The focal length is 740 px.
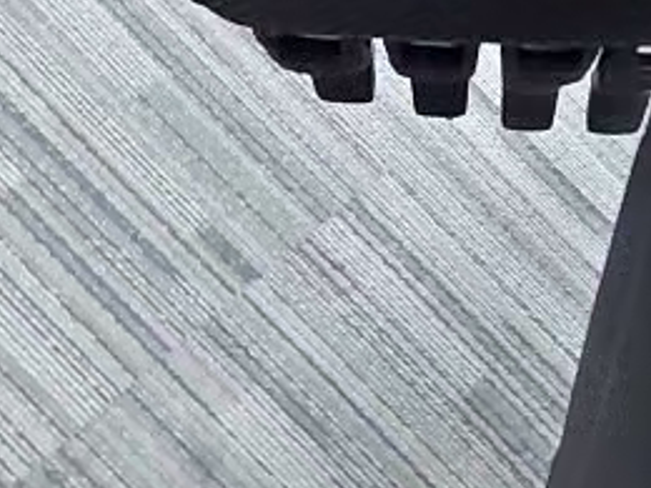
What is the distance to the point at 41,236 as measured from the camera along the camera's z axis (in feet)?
1.789

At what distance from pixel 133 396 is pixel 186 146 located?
6.76 inches

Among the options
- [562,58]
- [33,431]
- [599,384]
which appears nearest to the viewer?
[599,384]

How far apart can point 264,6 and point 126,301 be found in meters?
0.480

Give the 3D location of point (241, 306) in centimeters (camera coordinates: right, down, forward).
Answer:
(-5.4, 4.2, 54.1)

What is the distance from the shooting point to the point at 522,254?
558 millimetres

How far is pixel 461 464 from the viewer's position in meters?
0.523

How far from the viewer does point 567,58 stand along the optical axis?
108 millimetres

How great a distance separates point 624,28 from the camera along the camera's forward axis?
2.81 inches

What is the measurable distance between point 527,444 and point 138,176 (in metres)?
0.330

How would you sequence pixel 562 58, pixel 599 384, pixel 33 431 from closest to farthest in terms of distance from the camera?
pixel 599 384 < pixel 562 58 < pixel 33 431

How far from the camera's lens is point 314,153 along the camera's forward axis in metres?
0.568

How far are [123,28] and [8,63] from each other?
7.7cm

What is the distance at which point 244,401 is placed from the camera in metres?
0.529

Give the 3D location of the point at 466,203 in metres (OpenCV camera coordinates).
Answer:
(0.107, -0.031, 0.565)

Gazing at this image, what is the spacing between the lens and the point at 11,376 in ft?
1.730

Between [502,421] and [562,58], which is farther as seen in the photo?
[502,421]

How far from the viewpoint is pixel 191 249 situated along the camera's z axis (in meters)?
0.548

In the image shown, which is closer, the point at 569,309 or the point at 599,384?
the point at 599,384

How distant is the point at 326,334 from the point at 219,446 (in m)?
0.097

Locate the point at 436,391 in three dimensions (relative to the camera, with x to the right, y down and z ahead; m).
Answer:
(0.079, 0.105, 0.534)

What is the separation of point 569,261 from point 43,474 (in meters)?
0.374
